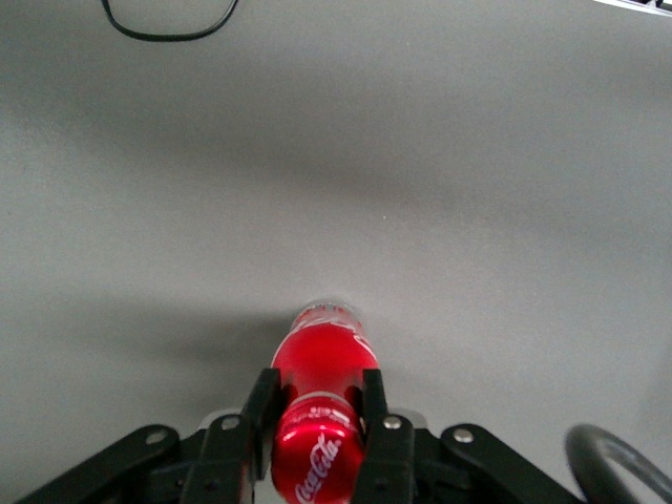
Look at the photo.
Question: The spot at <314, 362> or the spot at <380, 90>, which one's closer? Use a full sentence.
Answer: In the depth comparison of the spot at <380, 90> and the spot at <314, 362>, the closer one is the spot at <314, 362>.

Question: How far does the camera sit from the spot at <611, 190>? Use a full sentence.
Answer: By my estimate, the spot at <611, 190> is 31.7 centimeters from the camera.

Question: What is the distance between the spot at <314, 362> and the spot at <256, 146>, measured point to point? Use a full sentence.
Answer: The spot at <314, 362> and the spot at <256, 146> are 18.8 centimeters apart.

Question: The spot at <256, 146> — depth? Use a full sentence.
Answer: The z-distance from the camera to the spot at <256, 146> is 29.2 centimeters.

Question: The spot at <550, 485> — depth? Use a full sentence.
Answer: The camera sees the spot at <550, 485> at a depth of 8.3 centimeters.

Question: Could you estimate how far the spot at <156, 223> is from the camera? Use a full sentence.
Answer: Along the camera's viewing axis, the spot at <156, 223> is 28.4 centimeters out.

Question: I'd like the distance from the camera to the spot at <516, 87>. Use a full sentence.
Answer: From the lens, the spot at <516, 87> is about 31.0 centimeters away.

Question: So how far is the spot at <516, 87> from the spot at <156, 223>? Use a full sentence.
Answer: Going straight from the spot at <516, 87> to the spot at <156, 223> covers 28.7 centimeters.

